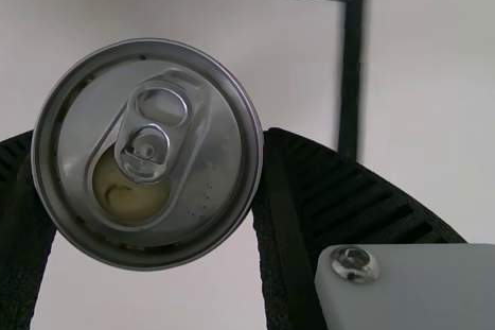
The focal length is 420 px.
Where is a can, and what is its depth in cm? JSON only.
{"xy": [147, 142], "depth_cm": 9.4}
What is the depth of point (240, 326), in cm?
26.9
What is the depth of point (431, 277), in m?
0.061
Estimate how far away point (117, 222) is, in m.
0.093
